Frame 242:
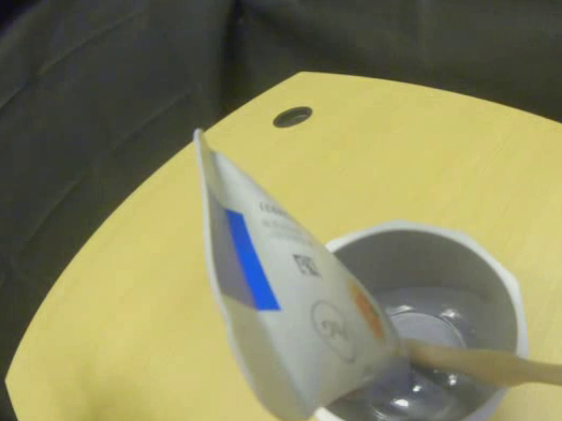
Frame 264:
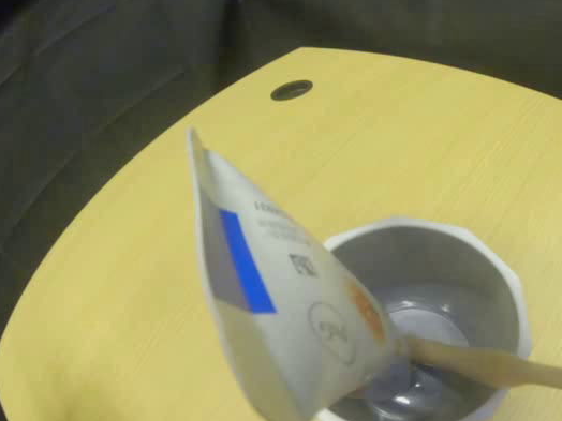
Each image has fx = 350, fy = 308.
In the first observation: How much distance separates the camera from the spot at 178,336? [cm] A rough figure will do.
27
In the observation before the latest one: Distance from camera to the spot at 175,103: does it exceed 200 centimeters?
Nope
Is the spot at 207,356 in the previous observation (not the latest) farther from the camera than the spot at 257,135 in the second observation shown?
Nope
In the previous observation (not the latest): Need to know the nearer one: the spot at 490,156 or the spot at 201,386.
spot at 201,386
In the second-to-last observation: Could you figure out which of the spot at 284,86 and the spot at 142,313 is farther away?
spot at 284,86
